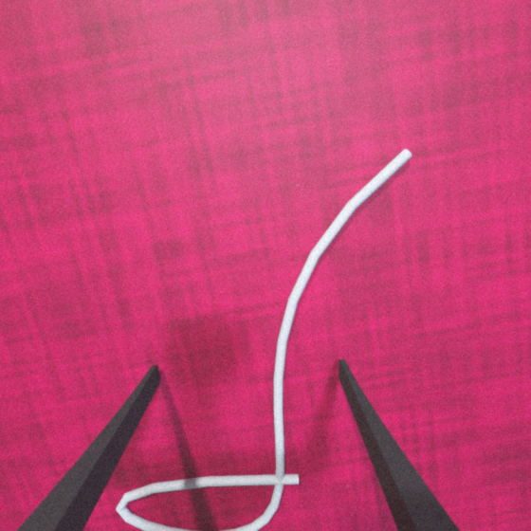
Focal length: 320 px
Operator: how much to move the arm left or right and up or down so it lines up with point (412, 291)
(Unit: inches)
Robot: Right by 3.0in and up by 1.4in
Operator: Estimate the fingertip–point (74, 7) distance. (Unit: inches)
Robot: 6.5in
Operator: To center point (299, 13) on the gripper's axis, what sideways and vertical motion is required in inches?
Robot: Right by 0.8in and up by 5.8in
